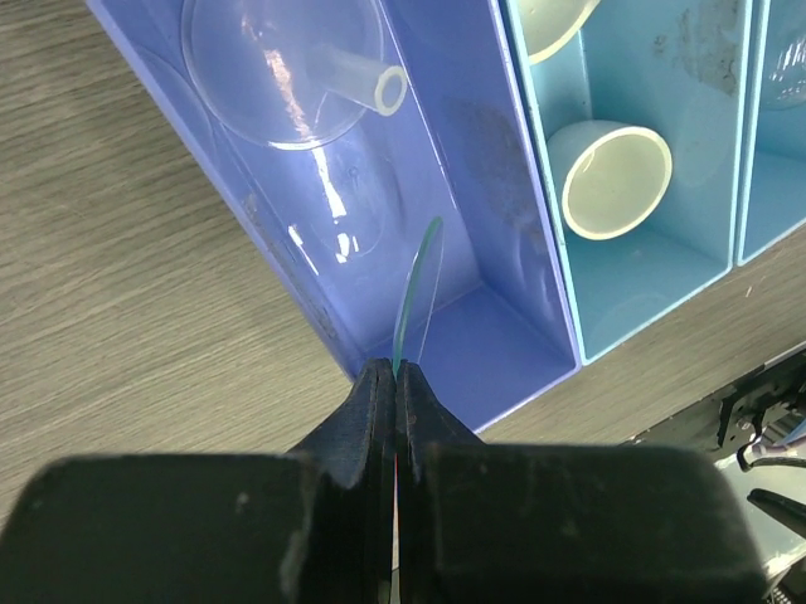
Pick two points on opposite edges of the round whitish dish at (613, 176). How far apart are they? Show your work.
Physical span ~ 4.4 cm
Edges: (604, 121), (623, 233)
Span in the image = sqrt((623 - 604)**2 + (233 - 121)**2) = 114 px
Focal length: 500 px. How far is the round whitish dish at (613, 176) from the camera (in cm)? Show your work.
Depth = focal length * physical span / span in the image = 500 * 4.4 / 114 = 19.3 cm
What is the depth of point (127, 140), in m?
0.155
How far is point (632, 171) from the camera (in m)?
0.189
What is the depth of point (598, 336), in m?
0.188
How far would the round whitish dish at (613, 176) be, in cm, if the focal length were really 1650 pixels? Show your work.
Depth = focal length * physical span / span in the image = 1650 * 4.4 / 114 = 63.7 cm
